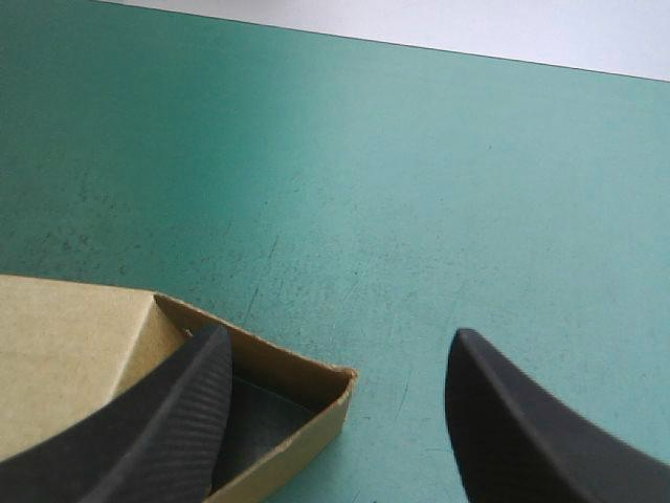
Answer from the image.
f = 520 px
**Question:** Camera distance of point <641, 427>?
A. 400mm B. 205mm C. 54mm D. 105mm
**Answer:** A.

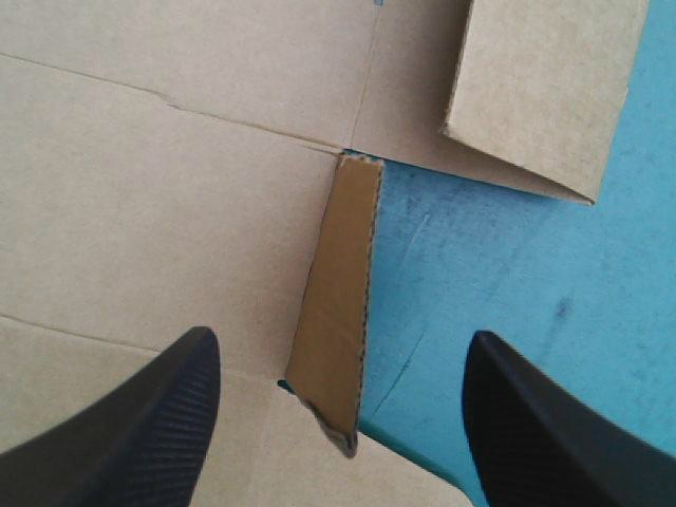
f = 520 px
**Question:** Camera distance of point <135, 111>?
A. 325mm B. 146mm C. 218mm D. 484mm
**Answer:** C.

